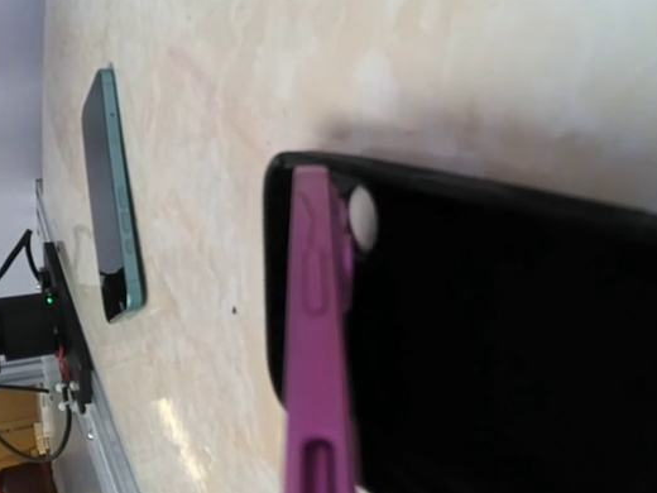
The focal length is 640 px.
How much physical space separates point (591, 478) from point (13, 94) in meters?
0.731

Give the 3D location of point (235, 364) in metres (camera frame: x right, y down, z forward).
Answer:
(-0.035, 0.045, 0.242)

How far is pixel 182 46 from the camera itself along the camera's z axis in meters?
0.257

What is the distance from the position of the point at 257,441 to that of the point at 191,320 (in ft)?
0.233

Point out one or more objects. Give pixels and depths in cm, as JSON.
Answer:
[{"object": "case", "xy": [526, 372], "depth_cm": 10.9}, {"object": "phone", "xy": [113, 196], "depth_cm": 35.0}]

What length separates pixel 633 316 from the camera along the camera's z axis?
0.089 m

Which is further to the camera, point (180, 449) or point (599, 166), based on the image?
point (180, 449)

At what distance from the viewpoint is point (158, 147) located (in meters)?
0.298

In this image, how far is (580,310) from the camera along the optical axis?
0.097 m

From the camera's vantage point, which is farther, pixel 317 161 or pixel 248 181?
pixel 248 181

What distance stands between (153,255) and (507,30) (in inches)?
9.66

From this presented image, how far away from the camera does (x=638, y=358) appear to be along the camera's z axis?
0.290 ft

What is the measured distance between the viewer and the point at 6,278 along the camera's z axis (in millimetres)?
812

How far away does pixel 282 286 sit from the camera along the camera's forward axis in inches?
7.19

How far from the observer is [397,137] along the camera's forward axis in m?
0.144

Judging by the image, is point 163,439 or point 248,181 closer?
point 248,181

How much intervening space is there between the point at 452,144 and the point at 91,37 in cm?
35.6

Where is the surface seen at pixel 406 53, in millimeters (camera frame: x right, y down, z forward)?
(17, -42, 139)
